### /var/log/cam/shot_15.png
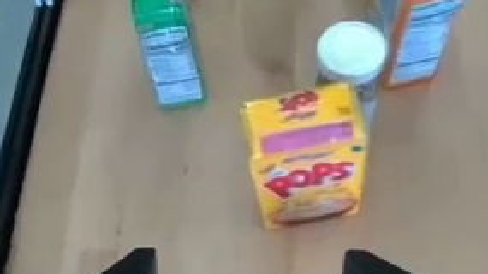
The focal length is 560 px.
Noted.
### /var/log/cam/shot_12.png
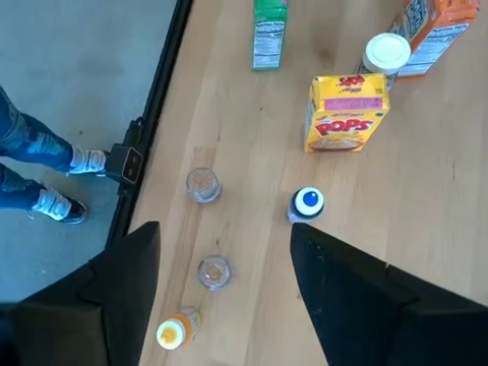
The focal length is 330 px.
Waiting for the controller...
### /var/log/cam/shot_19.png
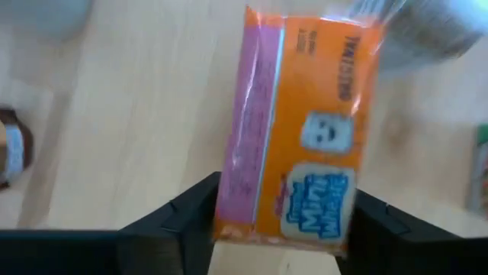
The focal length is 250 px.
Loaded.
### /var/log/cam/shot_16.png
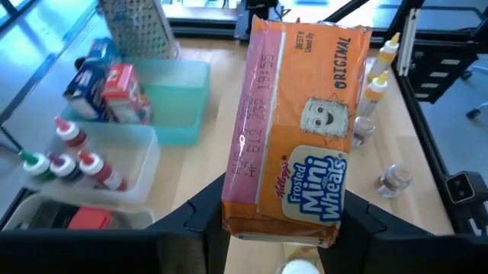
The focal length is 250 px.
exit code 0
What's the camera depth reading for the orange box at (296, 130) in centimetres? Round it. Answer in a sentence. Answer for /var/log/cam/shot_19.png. That's 7 centimetres.
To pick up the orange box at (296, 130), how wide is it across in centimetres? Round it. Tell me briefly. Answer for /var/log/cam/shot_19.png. 4 centimetres, roughly.
